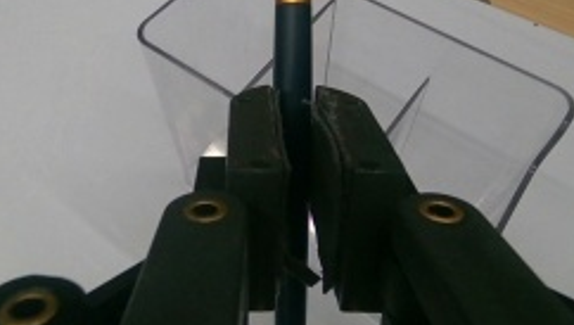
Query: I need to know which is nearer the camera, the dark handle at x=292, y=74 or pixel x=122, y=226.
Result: The dark handle at x=292, y=74
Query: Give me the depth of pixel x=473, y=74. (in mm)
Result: About 171mm
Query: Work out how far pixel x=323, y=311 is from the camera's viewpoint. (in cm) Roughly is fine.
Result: About 23cm
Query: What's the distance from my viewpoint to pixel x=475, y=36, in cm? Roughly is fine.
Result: About 31cm
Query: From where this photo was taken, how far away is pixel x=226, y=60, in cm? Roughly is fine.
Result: About 22cm
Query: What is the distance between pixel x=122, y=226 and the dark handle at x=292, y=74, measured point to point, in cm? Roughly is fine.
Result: About 18cm
